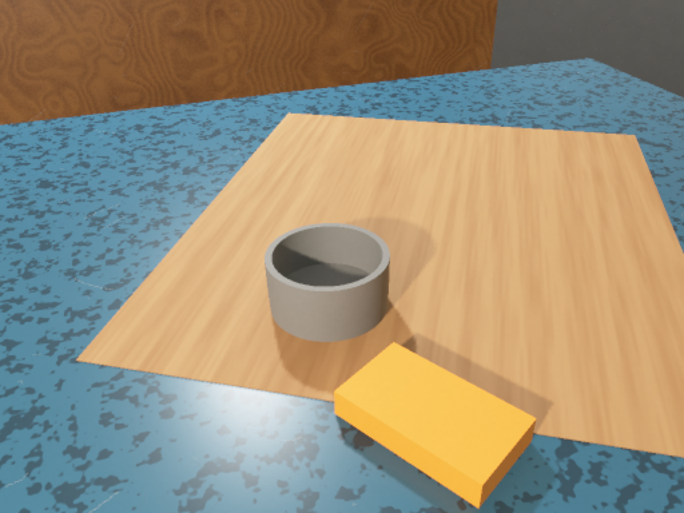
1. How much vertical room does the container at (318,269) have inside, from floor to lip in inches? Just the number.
0.8
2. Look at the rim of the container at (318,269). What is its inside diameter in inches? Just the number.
1.9
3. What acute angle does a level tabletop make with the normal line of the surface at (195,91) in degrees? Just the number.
0
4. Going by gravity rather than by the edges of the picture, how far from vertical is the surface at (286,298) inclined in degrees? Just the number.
1
